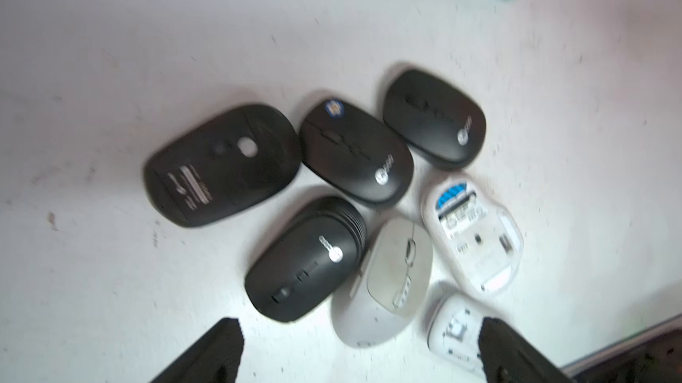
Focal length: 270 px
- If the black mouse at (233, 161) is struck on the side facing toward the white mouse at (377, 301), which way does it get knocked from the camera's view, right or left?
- Left.
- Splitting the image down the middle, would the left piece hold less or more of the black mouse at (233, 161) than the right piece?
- More.
